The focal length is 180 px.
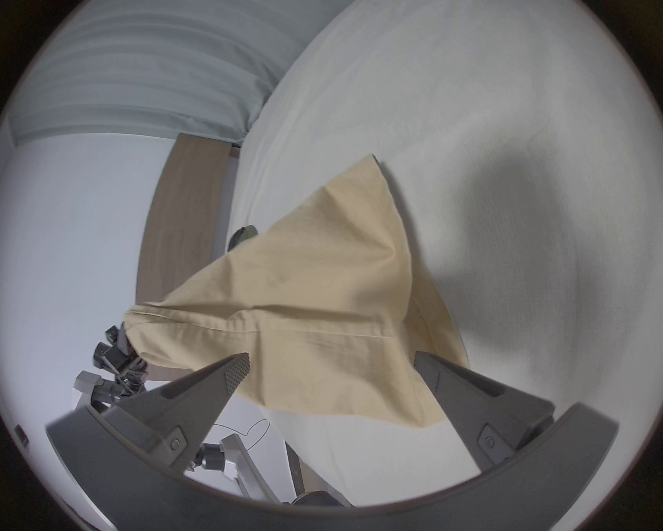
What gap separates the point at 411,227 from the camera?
0.143 meters

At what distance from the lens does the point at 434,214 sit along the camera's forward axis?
0.128m

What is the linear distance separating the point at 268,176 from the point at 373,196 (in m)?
0.427

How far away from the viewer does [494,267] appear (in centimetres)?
9.3

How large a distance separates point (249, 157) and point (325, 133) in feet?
2.289

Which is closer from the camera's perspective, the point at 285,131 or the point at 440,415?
the point at 440,415

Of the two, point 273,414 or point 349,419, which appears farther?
point 273,414

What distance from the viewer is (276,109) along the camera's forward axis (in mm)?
551

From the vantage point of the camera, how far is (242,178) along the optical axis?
791mm

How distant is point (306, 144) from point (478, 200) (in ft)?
1.040

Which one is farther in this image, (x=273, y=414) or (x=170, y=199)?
(x=170, y=199)

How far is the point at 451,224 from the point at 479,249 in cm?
2.8

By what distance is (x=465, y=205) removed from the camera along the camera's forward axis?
108 mm

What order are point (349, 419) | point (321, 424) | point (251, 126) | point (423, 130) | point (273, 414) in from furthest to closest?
point (251, 126) > point (273, 414) > point (321, 424) > point (349, 419) > point (423, 130)

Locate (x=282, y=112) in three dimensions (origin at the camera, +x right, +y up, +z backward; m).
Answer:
(-0.161, 0.511, -0.470)

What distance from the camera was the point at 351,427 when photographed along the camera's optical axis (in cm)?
17.7

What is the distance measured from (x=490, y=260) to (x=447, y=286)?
37 mm

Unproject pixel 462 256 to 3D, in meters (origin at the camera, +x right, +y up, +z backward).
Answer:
(0.095, 0.007, -0.111)

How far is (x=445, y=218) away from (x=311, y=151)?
0.871 ft

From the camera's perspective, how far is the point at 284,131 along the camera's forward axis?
0.412m

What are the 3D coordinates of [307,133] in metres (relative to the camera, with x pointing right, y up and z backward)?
(-0.048, 0.266, -0.309)

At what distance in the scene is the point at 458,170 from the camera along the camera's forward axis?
0.110 m

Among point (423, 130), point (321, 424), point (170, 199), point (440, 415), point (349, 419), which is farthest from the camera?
point (170, 199)
